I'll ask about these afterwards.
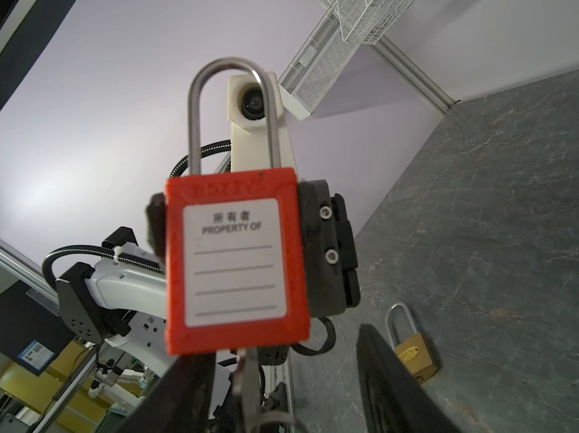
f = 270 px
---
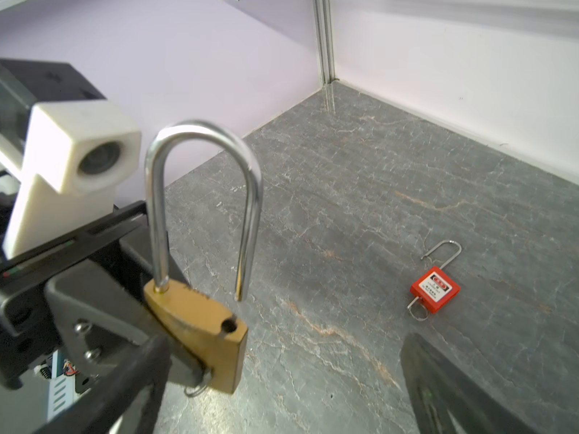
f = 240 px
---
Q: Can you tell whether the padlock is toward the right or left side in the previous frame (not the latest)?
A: right
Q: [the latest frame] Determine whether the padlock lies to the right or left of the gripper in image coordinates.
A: right
